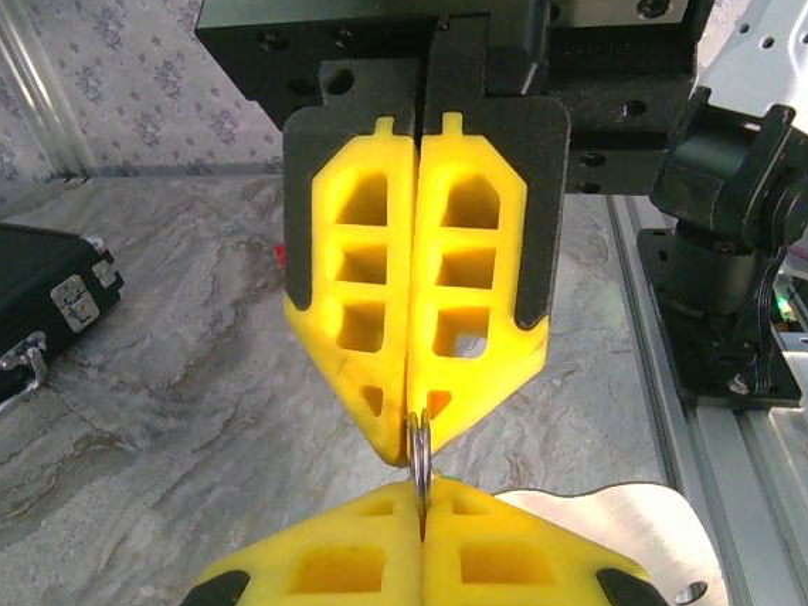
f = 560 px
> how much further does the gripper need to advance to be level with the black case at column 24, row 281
300 mm
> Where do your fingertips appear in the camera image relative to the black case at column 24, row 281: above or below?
Below
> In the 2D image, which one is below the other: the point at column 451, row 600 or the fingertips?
The point at column 451, row 600
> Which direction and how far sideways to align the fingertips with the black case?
Left: 288 mm
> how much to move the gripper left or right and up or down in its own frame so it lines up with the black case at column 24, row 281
Left: 288 mm and down: 87 mm
